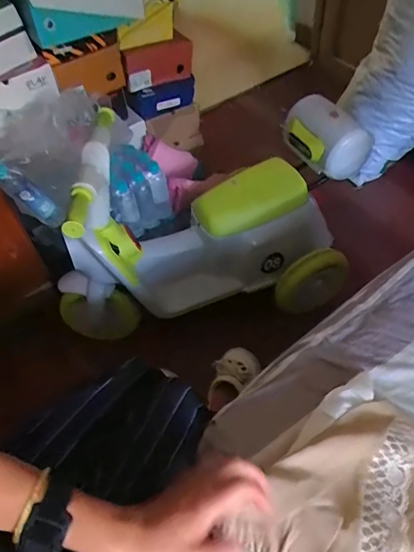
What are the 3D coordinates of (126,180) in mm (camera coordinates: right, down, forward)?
(-200, -237, 1054)

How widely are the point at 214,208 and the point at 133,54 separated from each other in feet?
1.600

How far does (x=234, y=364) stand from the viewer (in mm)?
1052

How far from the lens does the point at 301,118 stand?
1049mm

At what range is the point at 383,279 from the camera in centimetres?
66.5

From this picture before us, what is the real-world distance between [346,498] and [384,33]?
4.933 ft

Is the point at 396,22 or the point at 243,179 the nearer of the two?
the point at 243,179

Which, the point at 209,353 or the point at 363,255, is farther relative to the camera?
the point at 363,255

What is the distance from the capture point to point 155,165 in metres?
1.159

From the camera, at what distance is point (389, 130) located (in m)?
1.437

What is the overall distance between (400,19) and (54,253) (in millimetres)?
1333

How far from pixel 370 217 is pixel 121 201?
1.003 meters

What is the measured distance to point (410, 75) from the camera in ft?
4.348

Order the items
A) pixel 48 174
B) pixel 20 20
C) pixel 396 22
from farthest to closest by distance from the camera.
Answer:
pixel 396 22 → pixel 48 174 → pixel 20 20

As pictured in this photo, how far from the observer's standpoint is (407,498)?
0.456 m

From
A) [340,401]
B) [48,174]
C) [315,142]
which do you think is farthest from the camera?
[315,142]

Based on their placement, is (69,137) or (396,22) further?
(396,22)

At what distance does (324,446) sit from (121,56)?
107.6 cm

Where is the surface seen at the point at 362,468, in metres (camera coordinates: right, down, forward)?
(0.171, 0.212, 0.466)

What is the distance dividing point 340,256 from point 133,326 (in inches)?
22.63

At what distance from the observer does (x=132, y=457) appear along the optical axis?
19.68 inches

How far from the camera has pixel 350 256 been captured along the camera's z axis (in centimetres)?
168.7

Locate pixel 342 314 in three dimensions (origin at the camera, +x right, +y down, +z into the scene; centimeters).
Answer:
(20.9, 5.9, 65.5)
